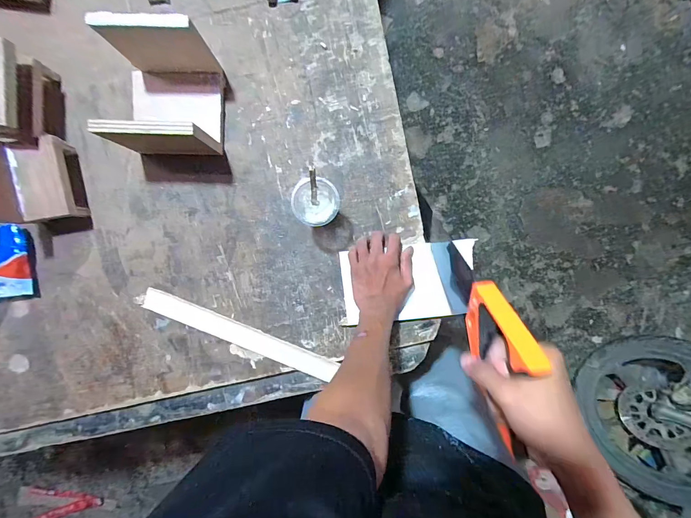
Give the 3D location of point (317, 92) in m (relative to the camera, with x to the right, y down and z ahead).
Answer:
(-0.048, -0.286, 0.574)

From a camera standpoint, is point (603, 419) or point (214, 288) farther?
point (603, 419)

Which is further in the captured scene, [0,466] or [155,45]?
[0,466]

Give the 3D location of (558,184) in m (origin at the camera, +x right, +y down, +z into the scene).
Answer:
(0.846, -0.295, 1.322)

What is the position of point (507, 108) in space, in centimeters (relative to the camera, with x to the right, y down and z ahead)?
(63.5, -58.9, 130.6)

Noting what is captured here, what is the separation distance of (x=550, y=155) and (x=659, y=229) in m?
0.554

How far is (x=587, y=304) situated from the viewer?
4.498 feet

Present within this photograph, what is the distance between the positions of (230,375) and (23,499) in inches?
62.31

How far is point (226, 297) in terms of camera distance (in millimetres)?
593

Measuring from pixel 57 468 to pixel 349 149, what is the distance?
1836mm

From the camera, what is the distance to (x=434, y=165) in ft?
4.312

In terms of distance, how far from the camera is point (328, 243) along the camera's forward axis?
59.0 centimetres

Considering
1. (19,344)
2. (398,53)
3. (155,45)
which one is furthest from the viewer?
(398,53)

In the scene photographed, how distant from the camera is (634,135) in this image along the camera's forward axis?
1317mm

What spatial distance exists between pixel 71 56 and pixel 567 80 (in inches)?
61.27

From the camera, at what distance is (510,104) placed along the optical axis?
4.278ft

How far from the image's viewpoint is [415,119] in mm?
1309

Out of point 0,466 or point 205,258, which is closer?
point 205,258

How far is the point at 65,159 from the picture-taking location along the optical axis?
0.543 m

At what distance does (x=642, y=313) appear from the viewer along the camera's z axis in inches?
54.42

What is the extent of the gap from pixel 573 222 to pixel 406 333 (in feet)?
3.731

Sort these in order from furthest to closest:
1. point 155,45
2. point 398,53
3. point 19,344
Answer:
1. point 398,53
2. point 19,344
3. point 155,45

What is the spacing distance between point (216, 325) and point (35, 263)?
33.1 centimetres
